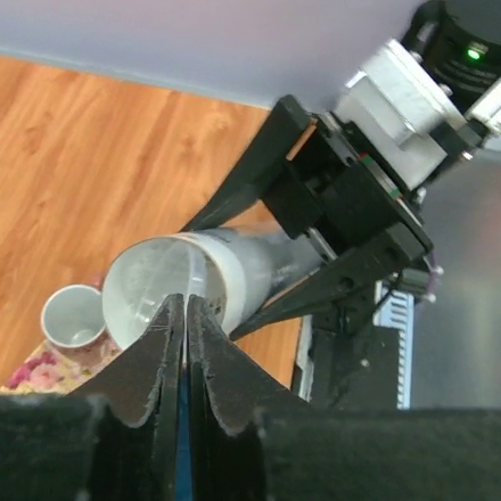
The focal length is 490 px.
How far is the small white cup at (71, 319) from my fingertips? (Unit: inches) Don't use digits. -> sixteen inches
